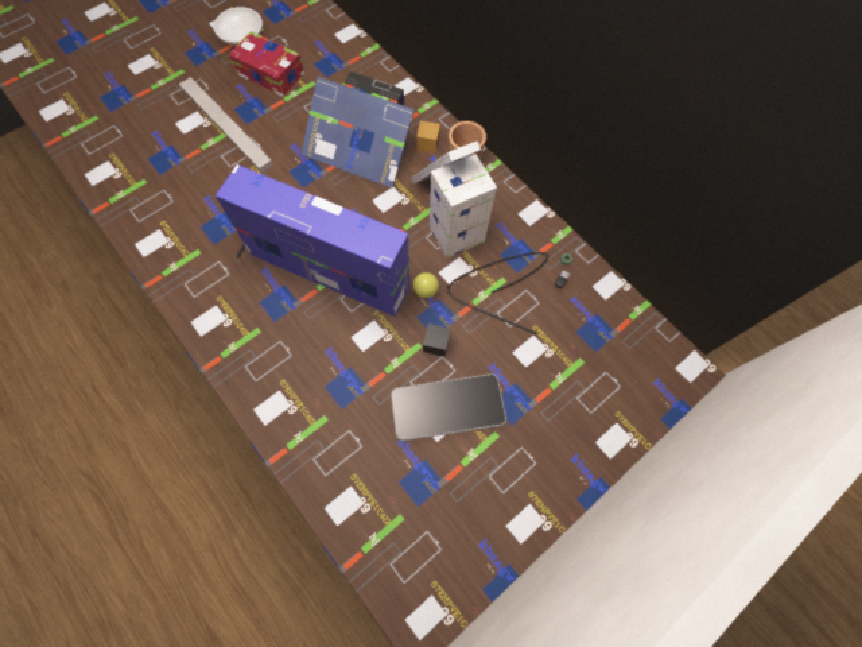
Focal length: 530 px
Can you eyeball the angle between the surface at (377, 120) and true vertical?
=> Approximately 48 deg
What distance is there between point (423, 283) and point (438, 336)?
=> Approximately 0.086m
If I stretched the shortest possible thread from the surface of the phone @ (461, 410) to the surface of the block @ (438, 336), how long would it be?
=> Approximately 0.038m
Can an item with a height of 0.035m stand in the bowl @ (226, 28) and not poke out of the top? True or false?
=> False
